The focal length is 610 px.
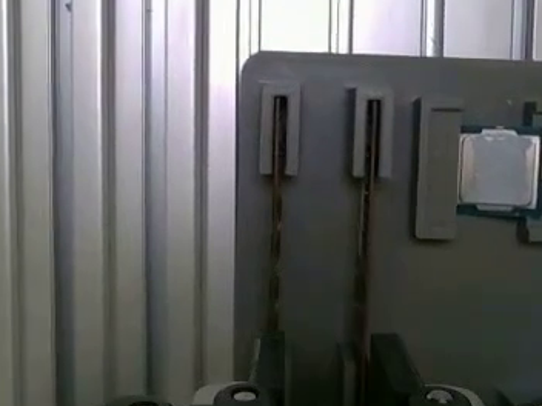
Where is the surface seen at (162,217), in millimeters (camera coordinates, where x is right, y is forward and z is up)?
(-46, 263, -6)

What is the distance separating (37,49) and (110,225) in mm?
80

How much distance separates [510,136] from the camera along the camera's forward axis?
0.24m

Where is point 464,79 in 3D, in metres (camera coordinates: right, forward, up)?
(0.080, 0.248, 0.052)

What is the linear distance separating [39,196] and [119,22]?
8.1 centimetres

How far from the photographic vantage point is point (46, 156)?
0.26 metres

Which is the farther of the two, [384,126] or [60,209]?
[60,209]

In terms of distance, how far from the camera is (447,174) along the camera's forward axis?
246 millimetres

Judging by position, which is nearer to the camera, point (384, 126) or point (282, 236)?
point (384, 126)

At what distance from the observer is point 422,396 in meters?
0.12

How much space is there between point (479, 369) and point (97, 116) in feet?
0.64

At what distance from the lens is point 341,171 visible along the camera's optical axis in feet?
0.83

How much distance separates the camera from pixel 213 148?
0.848 feet

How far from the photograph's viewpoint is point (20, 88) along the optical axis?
25.6cm

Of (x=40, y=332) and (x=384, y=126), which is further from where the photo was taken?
(x=40, y=332)

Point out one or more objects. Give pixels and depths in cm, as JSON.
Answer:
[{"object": "slatted metal table", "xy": [25, 174], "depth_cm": 26.0}, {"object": "processor chip", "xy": [501, 171], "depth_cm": 24.5}, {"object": "ram", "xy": [365, 234], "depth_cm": 25.4}, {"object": "gray fixture plate", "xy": [316, 96], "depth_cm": 24.8}]

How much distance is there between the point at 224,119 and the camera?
0.26m

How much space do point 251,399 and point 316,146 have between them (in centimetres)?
14.8
